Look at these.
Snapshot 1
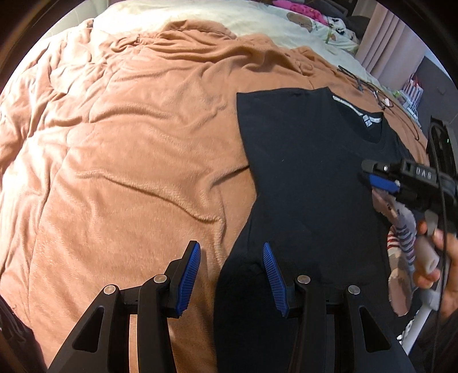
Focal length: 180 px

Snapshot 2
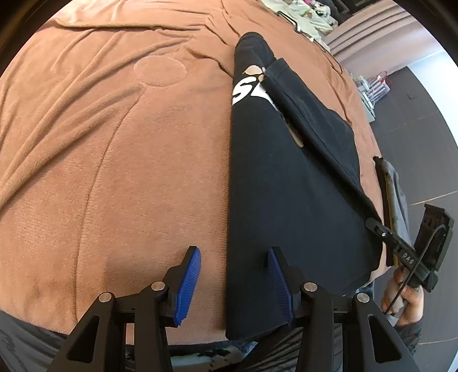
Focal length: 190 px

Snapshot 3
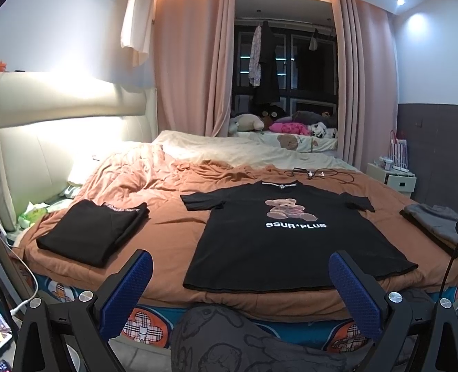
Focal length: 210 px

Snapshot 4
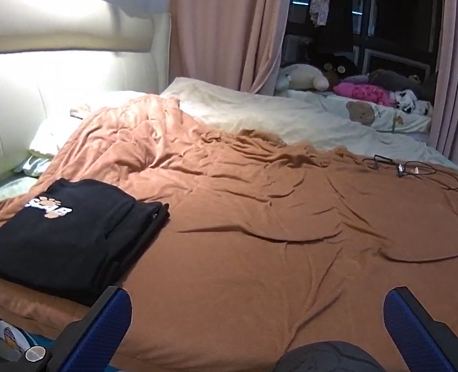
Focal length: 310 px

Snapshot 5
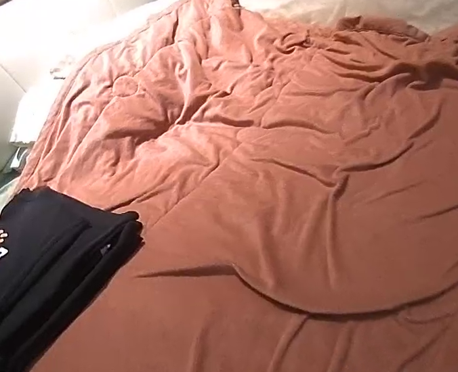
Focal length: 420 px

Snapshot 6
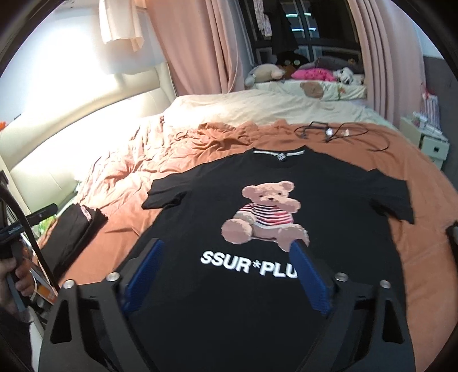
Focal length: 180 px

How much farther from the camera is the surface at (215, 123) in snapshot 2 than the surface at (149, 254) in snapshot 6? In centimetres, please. 7.8
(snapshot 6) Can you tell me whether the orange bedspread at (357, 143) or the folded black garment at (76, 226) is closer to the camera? folded black garment
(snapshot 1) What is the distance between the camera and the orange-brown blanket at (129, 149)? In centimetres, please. 16.4
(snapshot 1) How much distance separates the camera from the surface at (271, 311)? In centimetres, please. 11.1
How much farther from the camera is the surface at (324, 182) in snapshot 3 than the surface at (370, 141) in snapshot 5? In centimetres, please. 45.0
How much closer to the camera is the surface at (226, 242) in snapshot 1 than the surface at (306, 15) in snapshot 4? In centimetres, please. 215.2
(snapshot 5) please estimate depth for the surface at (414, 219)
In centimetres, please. 40.0
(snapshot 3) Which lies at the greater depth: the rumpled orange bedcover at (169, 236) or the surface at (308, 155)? surface at (308, 155)
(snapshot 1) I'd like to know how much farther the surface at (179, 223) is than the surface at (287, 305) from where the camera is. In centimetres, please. 7.6
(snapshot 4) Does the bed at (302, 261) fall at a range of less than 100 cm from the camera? Yes.
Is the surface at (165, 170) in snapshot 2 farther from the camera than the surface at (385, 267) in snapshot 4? No.
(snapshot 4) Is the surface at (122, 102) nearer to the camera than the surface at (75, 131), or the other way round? surface at (75, 131)
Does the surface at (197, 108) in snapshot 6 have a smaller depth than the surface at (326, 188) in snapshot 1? No.
